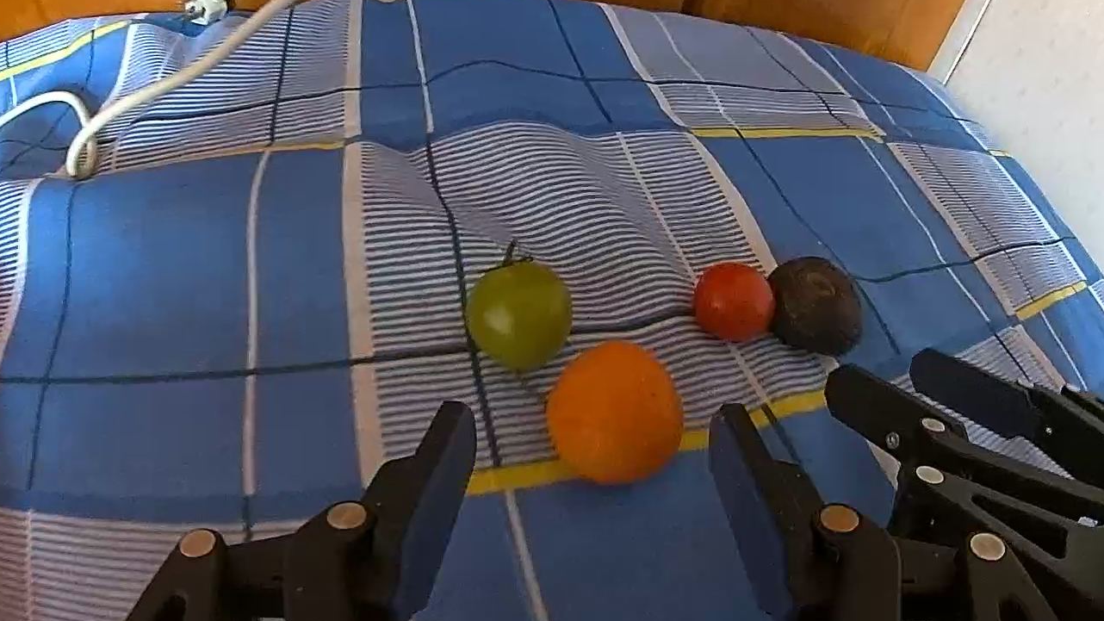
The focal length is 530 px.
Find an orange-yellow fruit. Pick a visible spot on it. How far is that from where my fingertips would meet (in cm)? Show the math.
Where the fingertips would meet: at (589, 411), depth ~ 13.1 cm
Orange-yellow fruit: at (611, 406), depth ~ 13.5 cm
Ahead = object depth - fingertip depth = 13.5 - 13.1 = 0.4 cm
Right of the fingertips ~ 0.6 cm
Down from the fingertips ~ 0.0 cm
Total distance = sqrt(ahead**2 + right**2 + down**2) = sqrt(0.4**2 + 0.6**2 + 0.0**2) = 0.7 cm
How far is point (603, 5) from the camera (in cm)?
33.6
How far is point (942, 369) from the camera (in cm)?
16.2
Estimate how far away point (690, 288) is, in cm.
20.3
